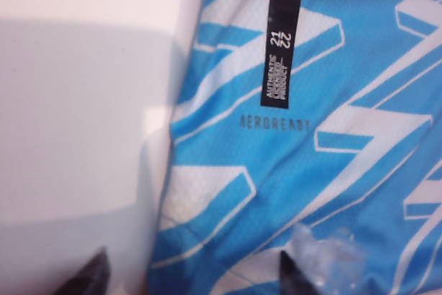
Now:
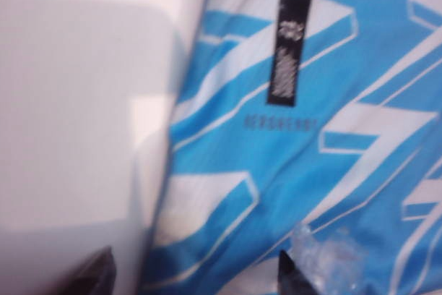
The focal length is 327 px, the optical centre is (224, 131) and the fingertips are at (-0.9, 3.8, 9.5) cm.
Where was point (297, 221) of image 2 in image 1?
[295, 213]
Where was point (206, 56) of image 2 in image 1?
[201, 62]
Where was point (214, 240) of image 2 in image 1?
[215, 225]
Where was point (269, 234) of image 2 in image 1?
[268, 224]
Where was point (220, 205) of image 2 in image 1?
[220, 194]
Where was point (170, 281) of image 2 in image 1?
[175, 259]
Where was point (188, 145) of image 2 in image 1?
[188, 140]
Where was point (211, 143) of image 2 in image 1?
[209, 138]
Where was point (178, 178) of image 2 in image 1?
[179, 168]
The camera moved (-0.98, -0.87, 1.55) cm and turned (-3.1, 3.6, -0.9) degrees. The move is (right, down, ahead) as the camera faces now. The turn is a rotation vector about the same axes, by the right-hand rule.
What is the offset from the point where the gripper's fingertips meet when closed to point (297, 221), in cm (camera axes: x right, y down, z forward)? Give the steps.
Same point in image 1: (295, 213)
Lens distortion: small
Corrected for the turn = (295, 213) rotated by (3.1, -3.6, 0.9) degrees = (272, 195)
Parallax in y = 195 - 221 = -26 px
Pixels from centre = 195 - 131 = 64 px
Depth = (focal length · move down - pixels from centre · move ahead) / parallax = (327 · (-0.87) - 64 · 1.55) / (-26) = (-284.49 - 99.2) / (-26) = -383.69 / (-26) = 14.8 cm
Right of the camera = (x - centre x) · depth / focal length = (297 - 224) · 14.8 / 327 = 3.3 cm
Down from the camera = (y - centre y) · depth / focal length = (221 - 131) · 14.8 / 327 = 4.1 cm
Offset = (right, down, depth) - fingertips = (3.3, 4.1, 14.8) - (-0.9, 3.8, 9.5) = (4.2, 0.3, 5.3) cm
If I closed now, would that point be between the fingertips? no
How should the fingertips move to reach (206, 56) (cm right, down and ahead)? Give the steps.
Same point in image 1: (201, 62)
Lens distortion: small
Corrected for the turn = (201, 62) rotated by (3.1, -3.6, 0.9) degrees = (181, 42)
Parallax in x = 181 - 206 = -25 px
Pixels from centre = 181 - 224 = -43 px
Depth = (focal length · move right - pixels from centre · move ahead) / parallax = (327 · (-0.98) - (-43) · 1.55) / (-25) = (-320.46 - (-66.65)) / (-25) = -253.81 / (-25) = 10.2 cm
Right of the camera = (x - centre x) · depth / focal length = (206 - 224) · 10.2 / 327 = -0.6 cm
Down from the camera = (y - centre y) · depth / focal length = (56 - 131) · 10.2 / 327 = -2.3 cm
Offset = (right, down, depth) - fingertips = (-0.6, -2.3, 10.2) - (-0.9, 3.8, 9.5) = (0.3, -6.1, 0.7) cm
If I closed now, would that point be between the fingertips? no
